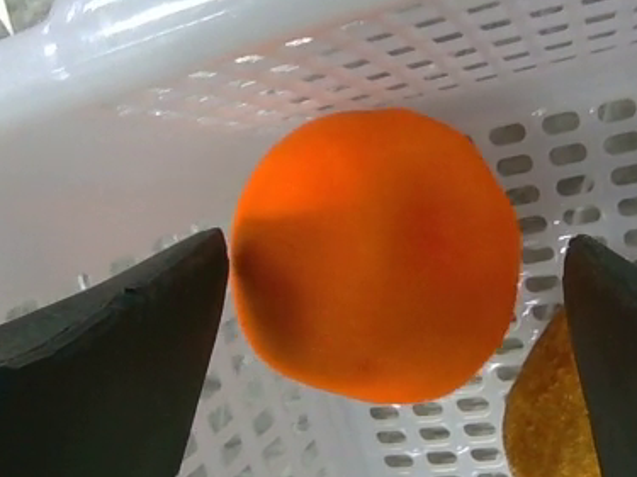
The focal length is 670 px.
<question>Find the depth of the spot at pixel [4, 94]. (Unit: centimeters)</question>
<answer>12.2</answer>
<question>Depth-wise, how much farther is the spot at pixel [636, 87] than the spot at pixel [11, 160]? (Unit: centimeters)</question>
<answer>3.0</answer>
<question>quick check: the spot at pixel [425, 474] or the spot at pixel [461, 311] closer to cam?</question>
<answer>spot at pixel [461, 311]</answer>
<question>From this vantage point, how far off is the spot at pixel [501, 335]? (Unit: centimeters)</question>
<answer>15.7</answer>
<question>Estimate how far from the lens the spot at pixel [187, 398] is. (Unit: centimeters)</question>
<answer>13.9</answer>
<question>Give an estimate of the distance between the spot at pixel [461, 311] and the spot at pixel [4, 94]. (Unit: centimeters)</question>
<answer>9.8</answer>
